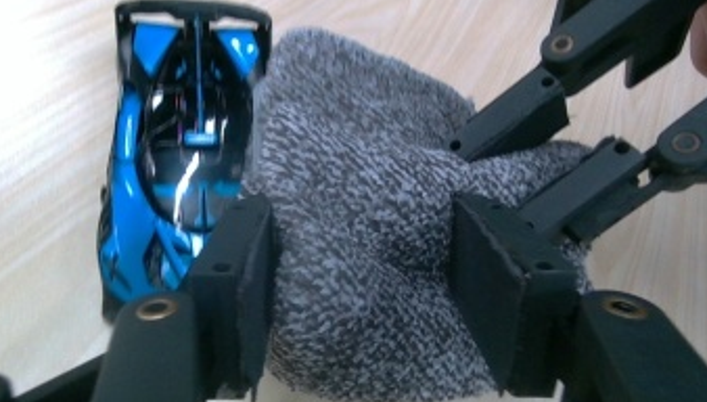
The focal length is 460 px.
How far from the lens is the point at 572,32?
0.404 ft

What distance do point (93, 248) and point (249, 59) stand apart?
103 millimetres

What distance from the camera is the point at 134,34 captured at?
187 millimetres

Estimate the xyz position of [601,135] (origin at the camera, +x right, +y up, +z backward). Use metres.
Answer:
(0.151, 0.040, -0.289)

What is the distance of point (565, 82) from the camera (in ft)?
0.41

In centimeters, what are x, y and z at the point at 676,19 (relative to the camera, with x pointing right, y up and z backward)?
(8.6, 4.8, -12.6)

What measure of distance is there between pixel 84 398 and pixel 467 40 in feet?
1.01

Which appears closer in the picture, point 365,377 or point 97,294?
point 365,377

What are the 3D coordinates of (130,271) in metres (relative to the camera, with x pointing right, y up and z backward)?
(-0.069, -0.022, -0.136)

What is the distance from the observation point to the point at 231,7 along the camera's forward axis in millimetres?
209

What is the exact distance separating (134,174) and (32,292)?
0.169ft

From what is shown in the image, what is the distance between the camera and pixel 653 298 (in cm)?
22.1

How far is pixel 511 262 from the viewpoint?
0.07m

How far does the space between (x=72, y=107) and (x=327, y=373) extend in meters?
0.17

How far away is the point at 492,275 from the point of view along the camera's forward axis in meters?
0.08

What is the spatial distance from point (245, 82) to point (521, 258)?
151 millimetres

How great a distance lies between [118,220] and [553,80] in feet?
0.44

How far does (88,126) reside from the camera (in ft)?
0.62

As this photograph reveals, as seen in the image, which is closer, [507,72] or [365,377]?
[365,377]

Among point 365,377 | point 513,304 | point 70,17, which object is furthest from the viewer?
point 70,17

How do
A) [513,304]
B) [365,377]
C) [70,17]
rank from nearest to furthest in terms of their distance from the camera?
[513,304]
[365,377]
[70,17]

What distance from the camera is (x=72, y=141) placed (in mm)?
181

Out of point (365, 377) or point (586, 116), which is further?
point (586, 116)
